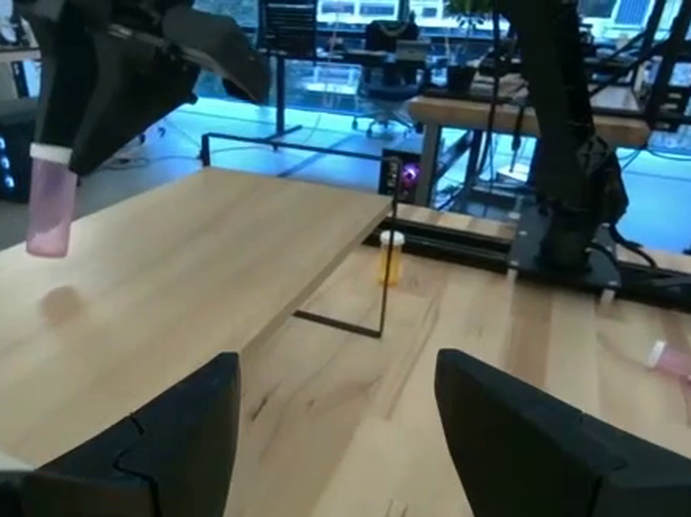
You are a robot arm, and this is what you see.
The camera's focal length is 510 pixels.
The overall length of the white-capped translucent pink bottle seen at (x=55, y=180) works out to 0.063m.
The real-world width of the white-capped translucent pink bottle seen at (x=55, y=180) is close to 0.023m.
